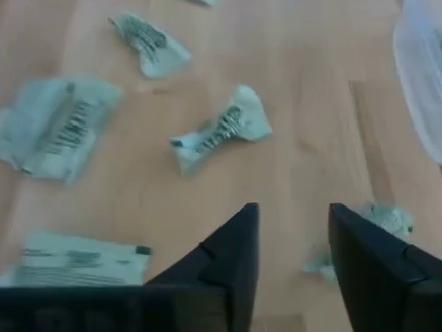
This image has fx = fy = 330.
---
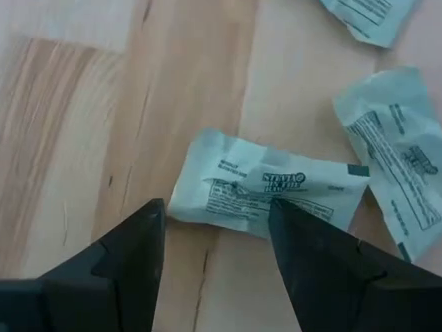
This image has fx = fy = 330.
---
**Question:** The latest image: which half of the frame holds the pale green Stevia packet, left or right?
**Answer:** right

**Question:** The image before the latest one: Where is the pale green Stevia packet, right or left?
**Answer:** left

